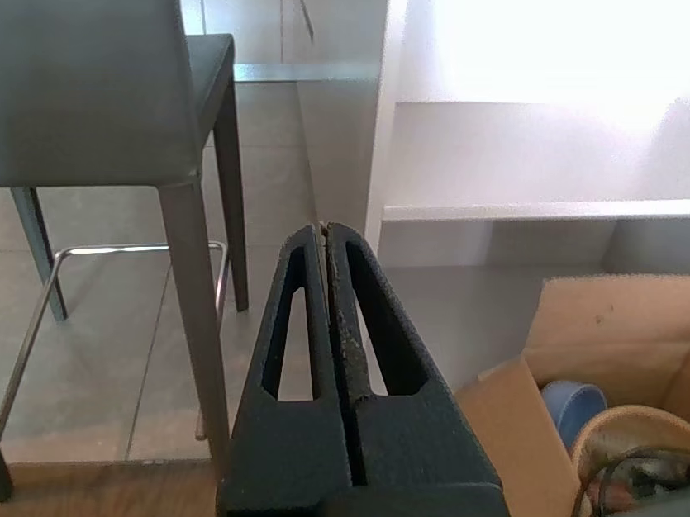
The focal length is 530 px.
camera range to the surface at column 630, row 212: 65.9 centimetres
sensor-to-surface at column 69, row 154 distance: 46.5 centimetres
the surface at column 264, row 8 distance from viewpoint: 215.5 centimetres
